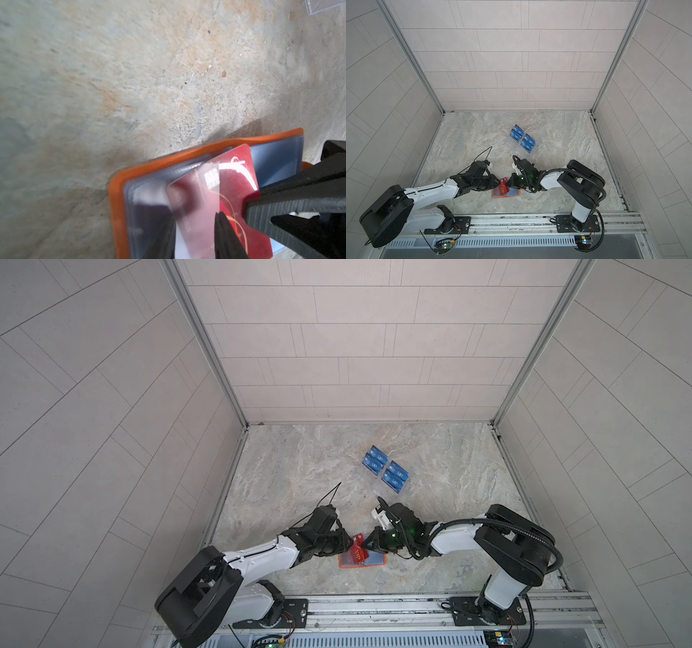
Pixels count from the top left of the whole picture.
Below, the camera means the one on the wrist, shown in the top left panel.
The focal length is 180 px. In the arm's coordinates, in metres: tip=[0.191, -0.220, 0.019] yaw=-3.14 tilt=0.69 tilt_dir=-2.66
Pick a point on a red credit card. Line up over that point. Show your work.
Red credit card: at (236, 170)
Going straight down, the gripper lands at: (182, 213)
Error right in the image ≈ 0.033 m
Error up in the image ≈ 0.018 m
Image right, in the arm's axes = (cos(yaw), sin(yaw)) = (cos(-3.14), sin(-3.14)) = (-1.000, -0.002)
Image up, in the arm's axes = (-sin(yaw), cos(yaw)) = (0.002, -1.000)
Move = error right × image right + error up × image up = 0.033 × (-1.000, -0.002) + 0.018 × (0.002, -1.000) = (-0.033, -0.018) m
New position = tip + move = (0.191, -0.220) + (-0.033, -0.018) = (0.158, -0.238) m
Length of the move = √((-0.033)² + (-0.018)²) = 0.038 m
Lined up already (within 0.02 m)? 0.038 ≥ 0.02, so no
